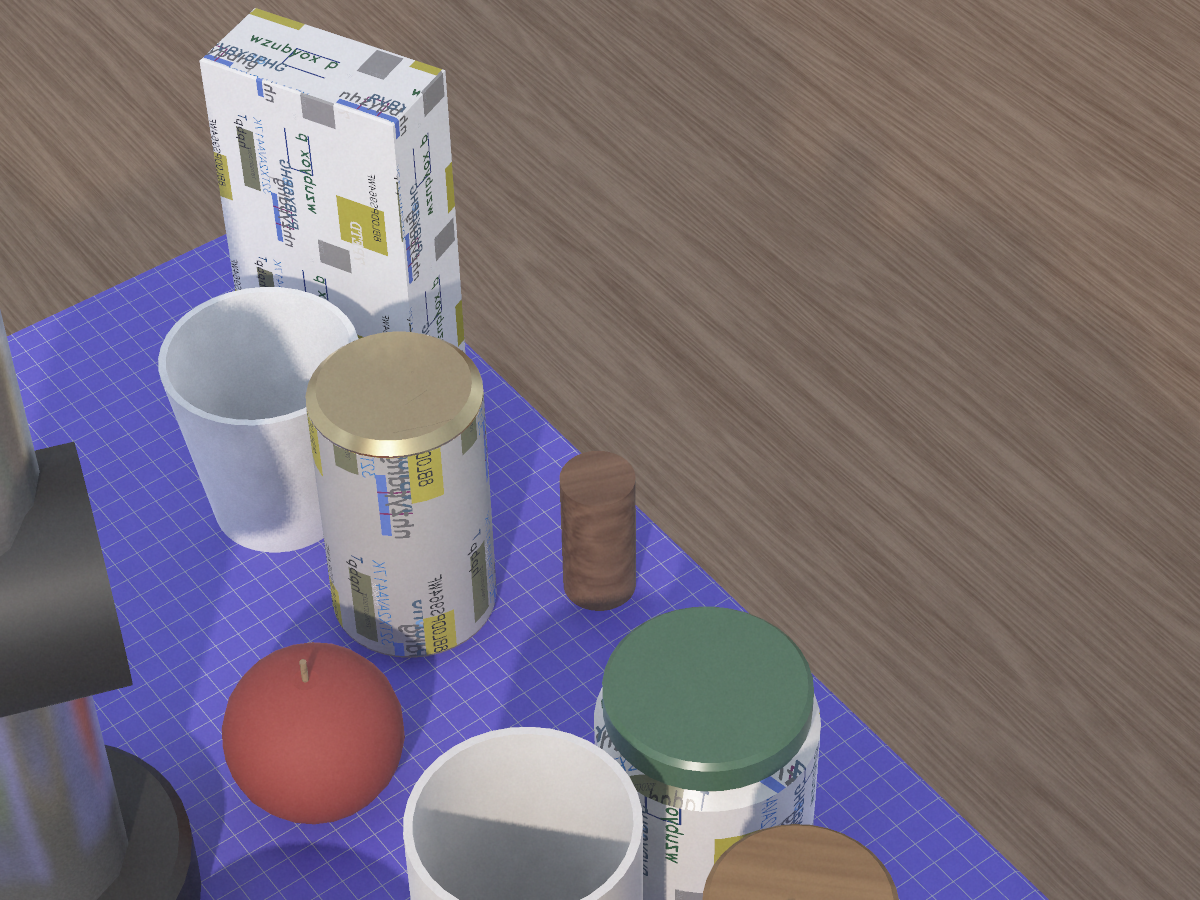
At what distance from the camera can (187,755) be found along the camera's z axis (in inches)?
39.05

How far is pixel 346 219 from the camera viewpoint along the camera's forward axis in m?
1.030

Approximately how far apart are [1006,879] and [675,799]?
14.9cm

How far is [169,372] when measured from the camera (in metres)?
1.023

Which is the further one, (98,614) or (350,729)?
(350,729)

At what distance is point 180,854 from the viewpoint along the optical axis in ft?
3.013

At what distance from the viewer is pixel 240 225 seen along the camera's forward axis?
106.6 centimetres

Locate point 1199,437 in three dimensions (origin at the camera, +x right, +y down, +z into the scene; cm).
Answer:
(46.8, -1.0, 201.9)

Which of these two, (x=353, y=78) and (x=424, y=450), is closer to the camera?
(x=424, y=450)

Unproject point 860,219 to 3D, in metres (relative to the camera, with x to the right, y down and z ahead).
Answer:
(0.222, -0.197, 2.206)

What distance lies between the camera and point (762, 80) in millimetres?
2342

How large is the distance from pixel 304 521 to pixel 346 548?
0.073 m

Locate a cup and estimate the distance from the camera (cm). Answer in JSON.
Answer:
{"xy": [253, 379], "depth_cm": 107.3}

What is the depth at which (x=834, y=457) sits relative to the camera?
6.592ft

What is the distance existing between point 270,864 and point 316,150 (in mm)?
276

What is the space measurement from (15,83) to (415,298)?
140.9 centimetres

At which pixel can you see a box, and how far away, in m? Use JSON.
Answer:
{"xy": [336, 174], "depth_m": 1.015}

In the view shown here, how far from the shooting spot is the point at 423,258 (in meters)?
1.044

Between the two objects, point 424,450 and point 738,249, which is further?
point 738,249
